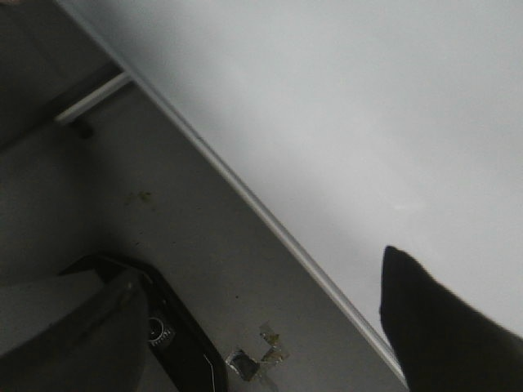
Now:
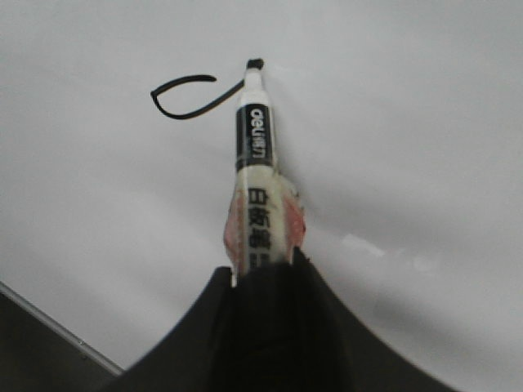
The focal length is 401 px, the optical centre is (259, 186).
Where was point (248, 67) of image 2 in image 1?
out of view
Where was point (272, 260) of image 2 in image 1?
out of view
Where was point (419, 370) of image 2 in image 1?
out of view
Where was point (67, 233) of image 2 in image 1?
[253, 23]
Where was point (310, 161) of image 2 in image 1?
out of view
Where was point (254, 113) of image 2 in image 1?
out of view
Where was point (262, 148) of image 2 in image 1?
out of view
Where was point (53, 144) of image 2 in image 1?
out of view
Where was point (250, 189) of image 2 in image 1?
out of view
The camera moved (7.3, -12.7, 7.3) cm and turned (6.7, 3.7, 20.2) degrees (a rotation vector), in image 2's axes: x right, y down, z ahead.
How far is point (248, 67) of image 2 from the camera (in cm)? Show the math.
In image 1: out of view, so can't triangulate
Depth ≈ 17.4 cm
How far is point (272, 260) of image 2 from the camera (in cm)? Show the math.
In image 1: out of view, so can't triangulate
Depth ≈ 11.4 cm
